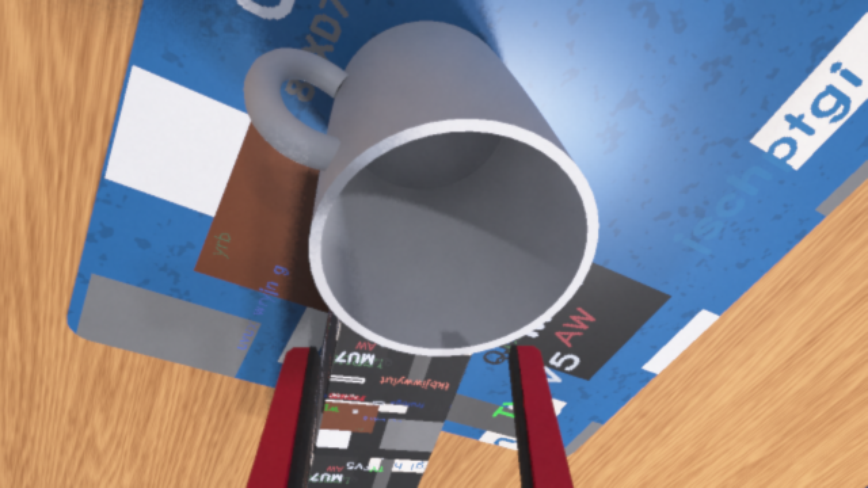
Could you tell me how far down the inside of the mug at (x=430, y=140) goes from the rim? around 9.7 cm
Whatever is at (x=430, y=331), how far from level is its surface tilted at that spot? around 90°
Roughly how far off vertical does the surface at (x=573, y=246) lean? around 0°
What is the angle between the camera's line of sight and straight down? around 36°
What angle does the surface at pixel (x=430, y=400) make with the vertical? around 90°
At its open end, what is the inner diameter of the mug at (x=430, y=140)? around 7.3 cm
